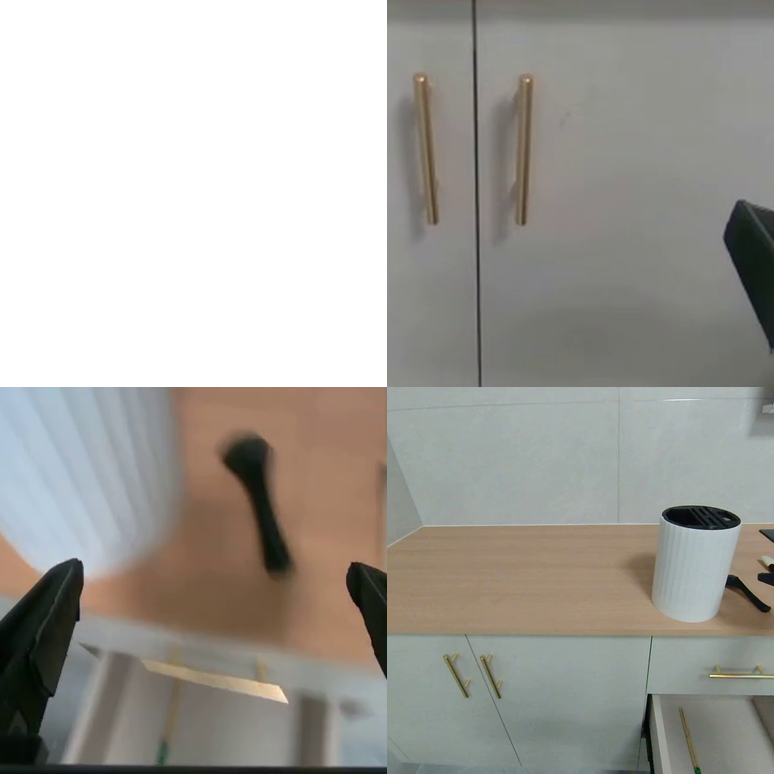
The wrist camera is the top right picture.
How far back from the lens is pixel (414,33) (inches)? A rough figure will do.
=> 17 inches.
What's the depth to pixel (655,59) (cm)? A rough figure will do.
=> 47 centimeters.
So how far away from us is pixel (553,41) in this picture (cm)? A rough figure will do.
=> 45 centimeters.
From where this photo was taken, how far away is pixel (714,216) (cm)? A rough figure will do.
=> 58 centimeters.
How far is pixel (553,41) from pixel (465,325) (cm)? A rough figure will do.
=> 33 centimeters.
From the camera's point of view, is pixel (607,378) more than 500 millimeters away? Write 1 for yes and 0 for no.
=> 1
